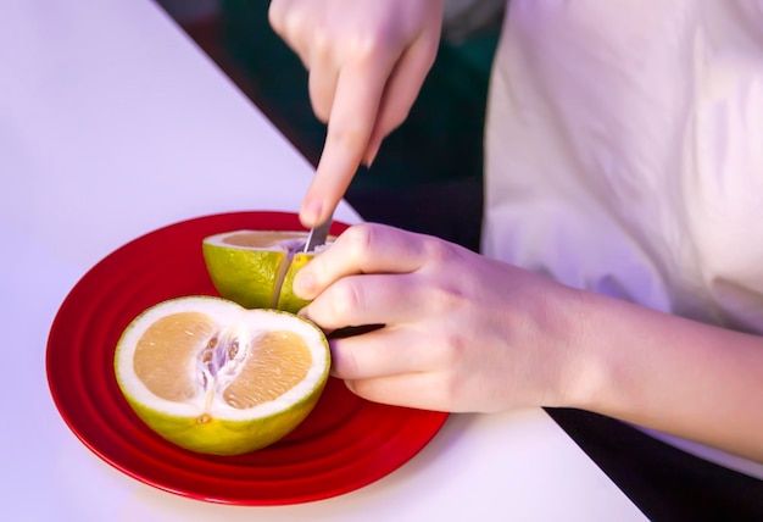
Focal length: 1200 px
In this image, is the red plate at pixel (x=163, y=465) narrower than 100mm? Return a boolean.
false
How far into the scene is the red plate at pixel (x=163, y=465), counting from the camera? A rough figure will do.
554mm
